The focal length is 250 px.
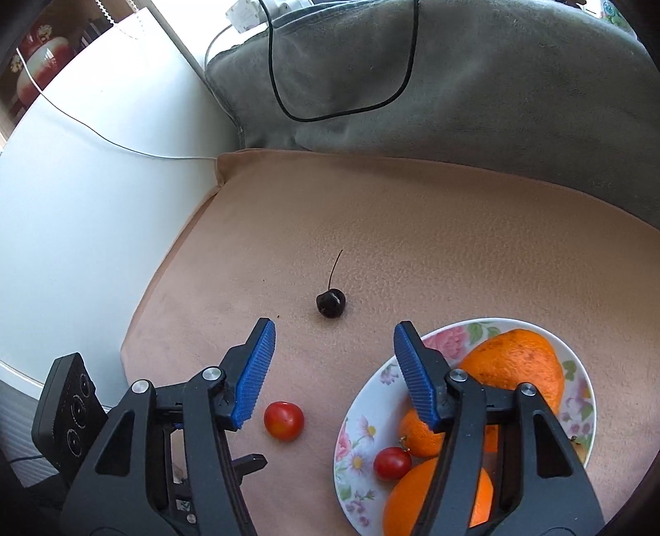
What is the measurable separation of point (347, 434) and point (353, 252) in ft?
0.53

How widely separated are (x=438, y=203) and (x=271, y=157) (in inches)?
10.57

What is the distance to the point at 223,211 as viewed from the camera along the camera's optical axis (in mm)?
376

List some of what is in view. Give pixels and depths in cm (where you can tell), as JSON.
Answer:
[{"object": "floral plate", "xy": [449, 334], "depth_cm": 14.9}, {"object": "white wall", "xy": [83, 185]}]

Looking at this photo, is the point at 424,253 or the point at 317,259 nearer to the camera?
the point at 424,253

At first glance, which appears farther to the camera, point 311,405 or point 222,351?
point 222,351

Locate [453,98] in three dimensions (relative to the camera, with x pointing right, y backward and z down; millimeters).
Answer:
(97, -157, -131)

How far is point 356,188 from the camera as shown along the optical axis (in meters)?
0.28

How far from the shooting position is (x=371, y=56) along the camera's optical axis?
16.9cm

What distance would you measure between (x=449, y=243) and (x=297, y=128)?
0.27 meters

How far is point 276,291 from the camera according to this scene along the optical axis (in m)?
0.26

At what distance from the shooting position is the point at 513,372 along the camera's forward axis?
3.60 inches

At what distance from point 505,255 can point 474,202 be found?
6.1 cm

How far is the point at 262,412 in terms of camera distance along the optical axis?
191 millimetres

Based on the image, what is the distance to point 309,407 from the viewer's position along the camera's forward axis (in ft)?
0.60

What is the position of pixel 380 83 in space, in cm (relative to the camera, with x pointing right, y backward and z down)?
(4.5, -19.2, -16.5)

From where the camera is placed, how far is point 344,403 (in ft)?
0.57

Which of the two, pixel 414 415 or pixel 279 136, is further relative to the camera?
pixel 279 136
